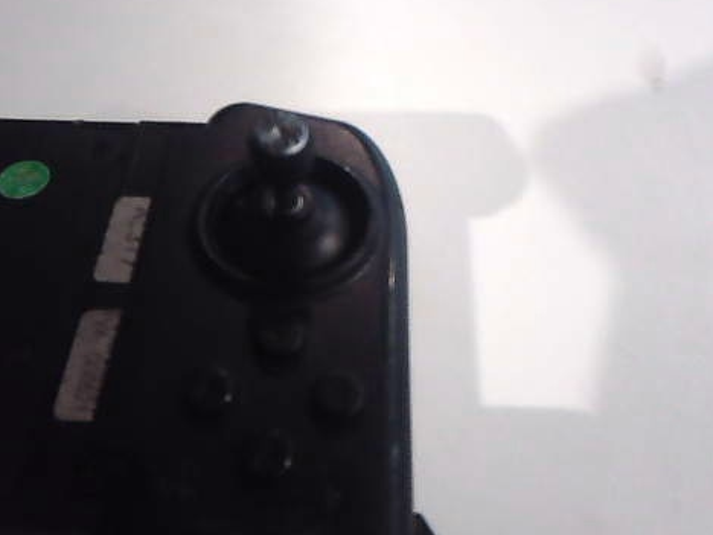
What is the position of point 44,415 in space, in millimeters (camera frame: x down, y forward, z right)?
(22, 103, -47)

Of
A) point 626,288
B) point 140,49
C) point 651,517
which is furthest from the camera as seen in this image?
point 140,49

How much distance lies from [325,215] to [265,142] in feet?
0.06

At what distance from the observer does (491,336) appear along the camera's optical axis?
0.15 m

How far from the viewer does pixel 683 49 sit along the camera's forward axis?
0.666 feet

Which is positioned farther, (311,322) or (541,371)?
(541,371)

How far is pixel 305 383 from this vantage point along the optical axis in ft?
0.31

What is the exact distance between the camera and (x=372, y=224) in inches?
4.27

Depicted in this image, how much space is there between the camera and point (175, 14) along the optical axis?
20.6 cm

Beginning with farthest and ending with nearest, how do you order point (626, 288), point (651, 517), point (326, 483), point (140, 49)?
point (140, 49) → point (626, 288) → point (651, 517) → point (326, 483)

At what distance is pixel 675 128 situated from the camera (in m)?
0.18

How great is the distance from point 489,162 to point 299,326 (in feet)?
0.31

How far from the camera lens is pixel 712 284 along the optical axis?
15.8 centimetres

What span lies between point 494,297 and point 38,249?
3.67 inches

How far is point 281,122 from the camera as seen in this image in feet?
0.32

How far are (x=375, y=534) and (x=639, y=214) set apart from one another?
115mm

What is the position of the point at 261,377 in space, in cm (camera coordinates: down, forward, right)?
(1.5, 9.6, -1.3)

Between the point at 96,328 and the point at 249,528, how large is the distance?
4.4cm

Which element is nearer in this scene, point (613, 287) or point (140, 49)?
point (613, 287)

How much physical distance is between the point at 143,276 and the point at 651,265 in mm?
112

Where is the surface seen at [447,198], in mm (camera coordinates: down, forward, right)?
(-17, 170, 22)

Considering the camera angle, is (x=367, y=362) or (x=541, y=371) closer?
(x=367, y=362)

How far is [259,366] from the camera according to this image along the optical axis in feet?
0.32
